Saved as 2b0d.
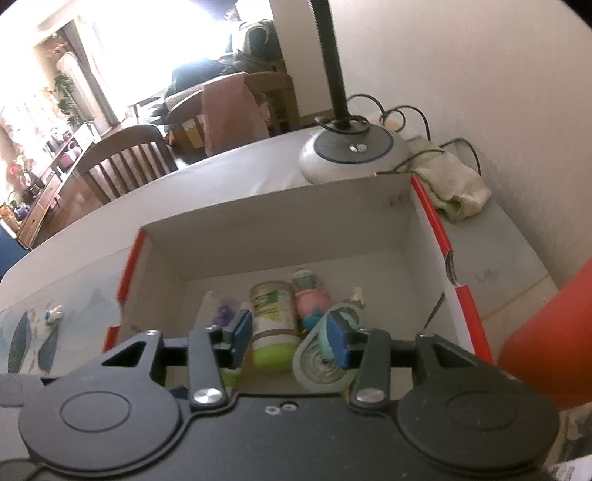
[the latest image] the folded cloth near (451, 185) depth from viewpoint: 319 mm
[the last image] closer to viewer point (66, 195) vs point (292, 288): point (292, 288)
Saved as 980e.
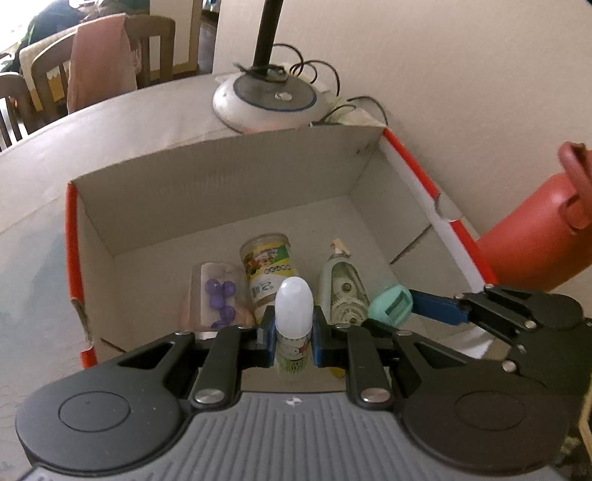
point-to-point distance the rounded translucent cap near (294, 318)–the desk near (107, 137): 347 mm
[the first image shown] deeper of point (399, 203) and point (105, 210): point (105, 210)
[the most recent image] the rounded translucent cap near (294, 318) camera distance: 118 mm
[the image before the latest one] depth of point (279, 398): 57 mm
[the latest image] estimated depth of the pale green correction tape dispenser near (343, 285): 214 mm
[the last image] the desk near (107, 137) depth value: 294 mm
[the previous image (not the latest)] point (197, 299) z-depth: 310 mm
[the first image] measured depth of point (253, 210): 246 mm
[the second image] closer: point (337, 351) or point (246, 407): point (246, 407)
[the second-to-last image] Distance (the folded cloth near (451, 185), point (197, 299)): 357 mm
